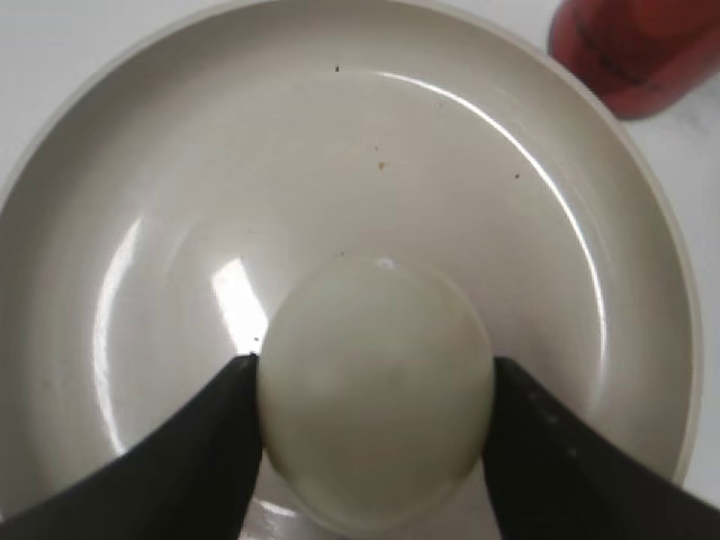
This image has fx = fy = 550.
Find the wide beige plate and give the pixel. (471, 147)
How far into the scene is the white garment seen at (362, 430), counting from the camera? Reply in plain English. I can't see the white garment here.
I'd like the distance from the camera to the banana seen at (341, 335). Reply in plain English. I don't see any banana in this image.
